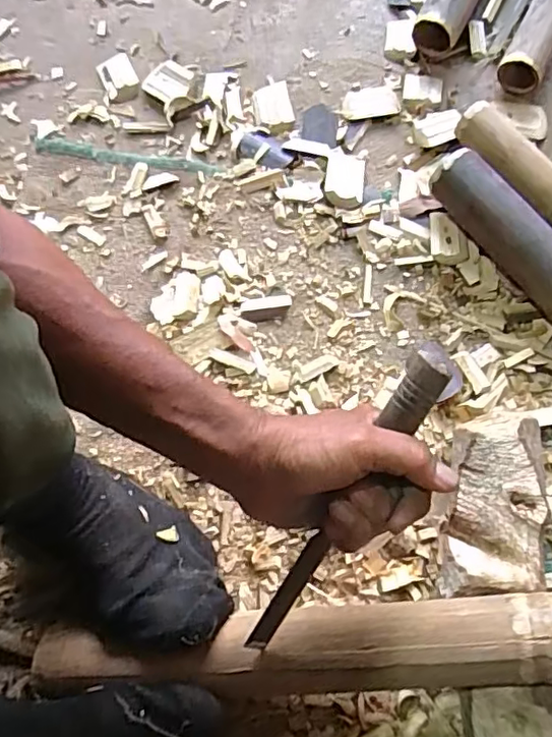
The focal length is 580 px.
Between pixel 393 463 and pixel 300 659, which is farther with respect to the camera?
pixel 300 659

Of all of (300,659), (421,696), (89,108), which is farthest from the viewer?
(89,108)

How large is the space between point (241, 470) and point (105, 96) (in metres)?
0.501

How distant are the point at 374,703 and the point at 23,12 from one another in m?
0.816

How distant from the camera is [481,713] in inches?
16.64

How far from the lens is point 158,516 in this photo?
499mm

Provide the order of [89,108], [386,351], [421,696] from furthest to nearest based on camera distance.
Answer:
[89,108] → [386,351] → [421,696]

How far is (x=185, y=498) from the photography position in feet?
1.758

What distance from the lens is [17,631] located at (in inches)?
20.68

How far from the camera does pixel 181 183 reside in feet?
1.989

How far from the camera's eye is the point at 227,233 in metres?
0.596

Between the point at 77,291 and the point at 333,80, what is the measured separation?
1.464 ft

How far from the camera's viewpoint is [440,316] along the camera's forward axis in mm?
547

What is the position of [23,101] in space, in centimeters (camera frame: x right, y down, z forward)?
(-27.6, -29.9, 66.5)

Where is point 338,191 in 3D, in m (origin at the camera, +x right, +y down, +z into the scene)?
(0.065, -0.183, 0.583)

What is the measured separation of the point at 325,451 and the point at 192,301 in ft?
0.948

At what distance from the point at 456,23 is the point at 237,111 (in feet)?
0.844

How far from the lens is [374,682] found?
0.413 meters

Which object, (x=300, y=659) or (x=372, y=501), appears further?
(x=300, y=659)

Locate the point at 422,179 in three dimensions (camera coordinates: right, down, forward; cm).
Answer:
(15.4, -19.8, 57.8)

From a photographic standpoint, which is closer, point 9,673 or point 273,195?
point 9,673

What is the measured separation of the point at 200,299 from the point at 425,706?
40.4 centimetres

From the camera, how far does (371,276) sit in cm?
56.8
